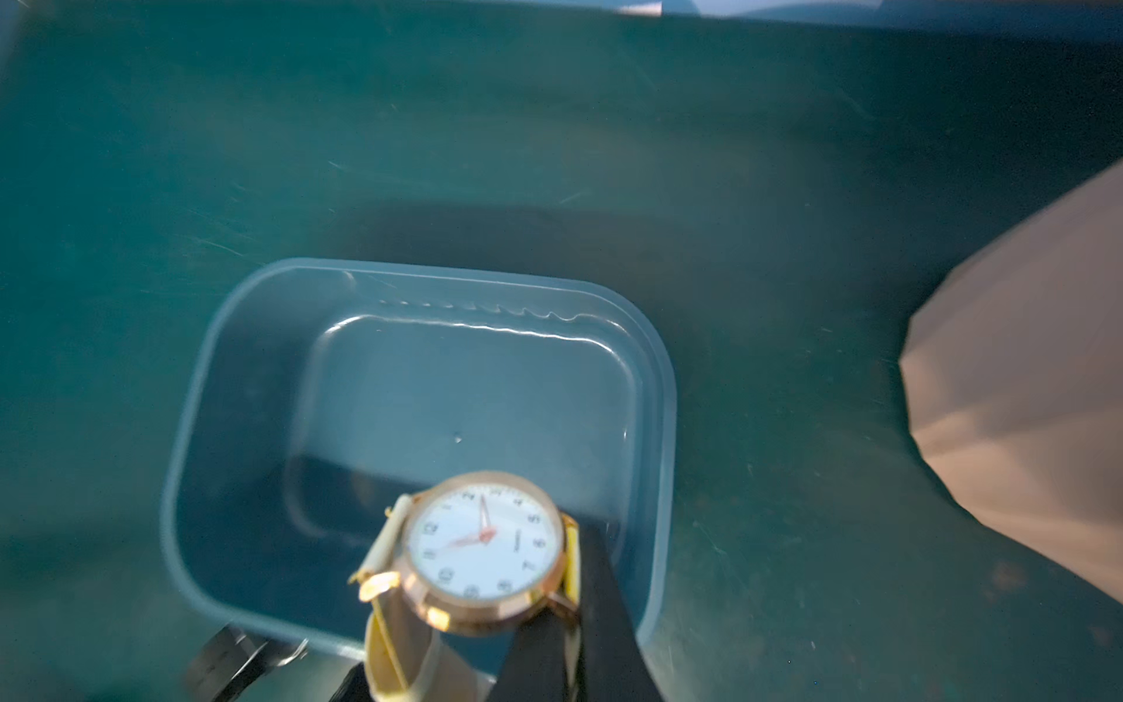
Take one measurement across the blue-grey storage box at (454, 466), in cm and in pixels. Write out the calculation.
True size ≈ 24.2 cm
Opposite edges: (175, 445), (672, 484)
Apparent size = sqrt((672 - 175)^2 + (484 - 445)^2) = 499 px
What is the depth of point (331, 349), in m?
0.258
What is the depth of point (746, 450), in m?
0.222
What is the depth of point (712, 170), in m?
0.253
